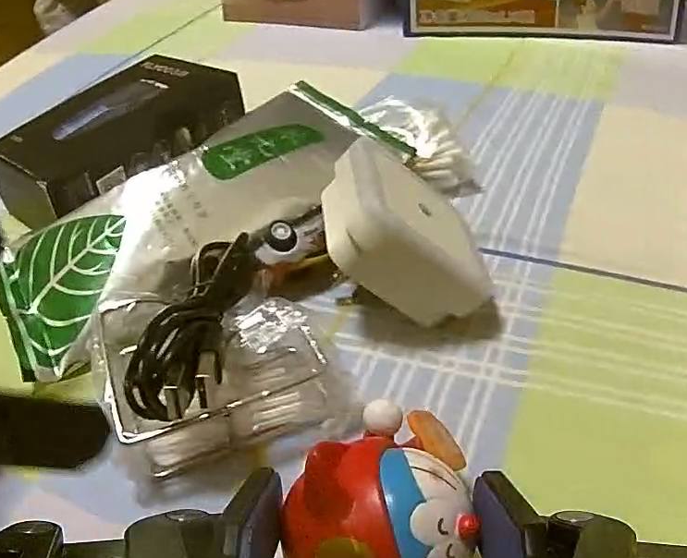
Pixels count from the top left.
Prompt: What distance is the black box located at x=116, y=135 from the camera at?
Response: Estimated at 12.7 inches.

Prompt: How much is the distance from the black box located at x=116, y=135 to the checked tablecloth located at x=611, y=255?
Response: Roughly 9.4 inches.

Prompt: Given 26 inches, is the checked tablecloth located at x=611, y=255 nearer the camera than that? Write 1 for yes and 0 for no.
Response: 1

Prompt: Distance of the white adapter located at x=408, y=246 relative to the spot at pixel x=551, y=210?
Response: roughly 4.7 inches

Prompt: How much extra depth does the spot at pixel x=306, y=288 have over the white adapter located at x=408, y=246?
Response: Depth difference is 2.2 inches.

Prompt: Where along the depth axis is the spot at pixel x=487, y=50, counting from the camera?
Response: Around 19.0 inches.

Prompt: Range to the spot at pixel x=551, y=210?
Response: 12.7 inches.

Prompt: The spot at pixel x=240, y=547 or the spot at pixel x=364, y=362: which one is farther away from the camera?
Response: The spot at pixel x=364, y=362 is deeper.

